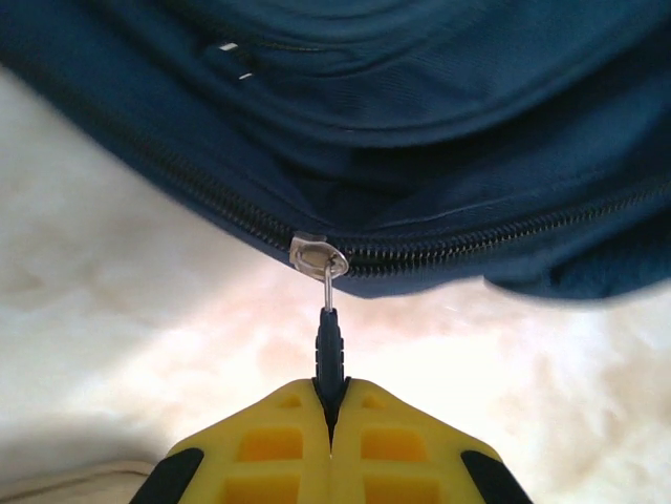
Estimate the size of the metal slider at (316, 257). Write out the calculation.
Physical span: about 1.6 cm
Edge pixels: (290, 244), (346, 272)
Apparent span = sqrt((346 - 290)^2 + (272 - 244)^2) = 63 px
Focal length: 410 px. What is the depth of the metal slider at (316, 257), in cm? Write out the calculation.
Depth = focal length * physical span / apparent span = 410 * 1.6 / 63 = 10.4 cm
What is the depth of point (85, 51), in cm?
13.4
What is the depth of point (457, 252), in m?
0.12
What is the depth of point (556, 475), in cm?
18.9
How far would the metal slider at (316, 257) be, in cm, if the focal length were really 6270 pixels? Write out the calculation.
Depth = focal length * physical span / apparent span = 6270 * 1.6 / 63 = 159.2 cm
